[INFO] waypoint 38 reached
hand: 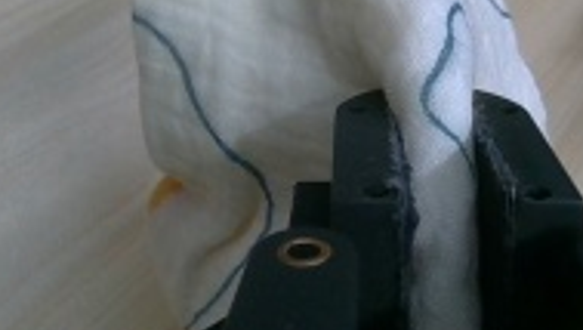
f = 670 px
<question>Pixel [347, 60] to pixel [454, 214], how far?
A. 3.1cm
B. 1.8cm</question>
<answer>A.</answer>
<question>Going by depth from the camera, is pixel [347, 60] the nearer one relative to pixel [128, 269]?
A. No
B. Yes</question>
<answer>B.</answer>
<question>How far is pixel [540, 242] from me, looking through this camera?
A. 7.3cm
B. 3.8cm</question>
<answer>A.</answer>
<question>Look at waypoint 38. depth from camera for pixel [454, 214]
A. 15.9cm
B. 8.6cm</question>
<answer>B.</answer>
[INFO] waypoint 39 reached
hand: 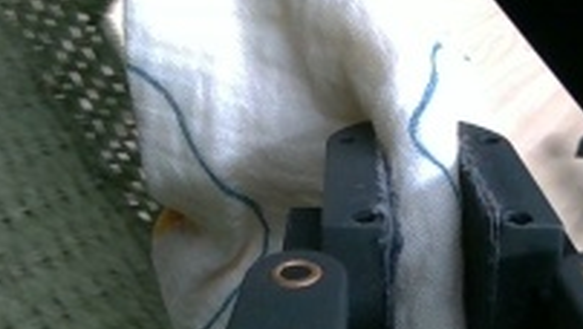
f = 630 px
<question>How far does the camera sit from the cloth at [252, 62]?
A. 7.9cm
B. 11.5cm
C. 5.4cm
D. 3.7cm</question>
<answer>B.</answer>
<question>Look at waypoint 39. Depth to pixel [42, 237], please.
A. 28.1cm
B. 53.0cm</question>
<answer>A.</answer>
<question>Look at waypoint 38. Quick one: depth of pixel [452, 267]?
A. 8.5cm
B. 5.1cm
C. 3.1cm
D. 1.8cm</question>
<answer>A.</answer>
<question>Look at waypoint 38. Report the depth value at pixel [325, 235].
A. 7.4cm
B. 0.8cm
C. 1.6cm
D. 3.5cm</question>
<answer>A.</answer>
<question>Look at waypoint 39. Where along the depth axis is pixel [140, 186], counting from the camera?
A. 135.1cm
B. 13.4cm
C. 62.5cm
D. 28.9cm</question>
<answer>D.</answer>
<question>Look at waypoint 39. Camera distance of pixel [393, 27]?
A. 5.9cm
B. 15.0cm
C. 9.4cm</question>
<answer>C.</answer>
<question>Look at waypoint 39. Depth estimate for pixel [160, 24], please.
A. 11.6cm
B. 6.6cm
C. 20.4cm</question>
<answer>A.</answer>
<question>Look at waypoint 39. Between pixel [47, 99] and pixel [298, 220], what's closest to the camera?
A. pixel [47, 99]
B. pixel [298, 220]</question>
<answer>B.</answer>
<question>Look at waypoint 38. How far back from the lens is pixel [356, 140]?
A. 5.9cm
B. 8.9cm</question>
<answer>B.</answer>
